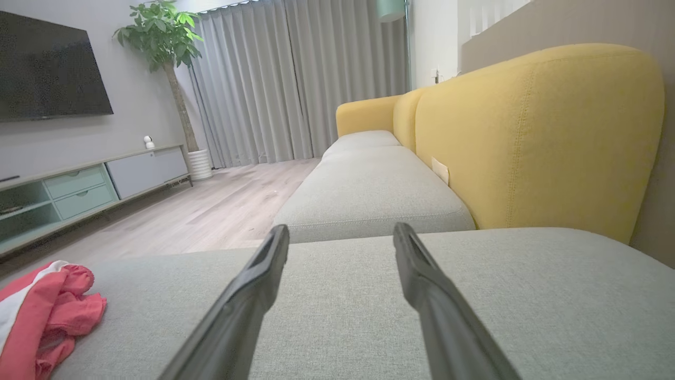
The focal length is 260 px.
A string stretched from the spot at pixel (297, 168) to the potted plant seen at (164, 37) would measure 6.5 ft.
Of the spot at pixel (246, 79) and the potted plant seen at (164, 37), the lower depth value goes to the potted plant seen at (164, 37).
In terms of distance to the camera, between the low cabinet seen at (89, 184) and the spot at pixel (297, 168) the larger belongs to the spot at pixel (297, 168).
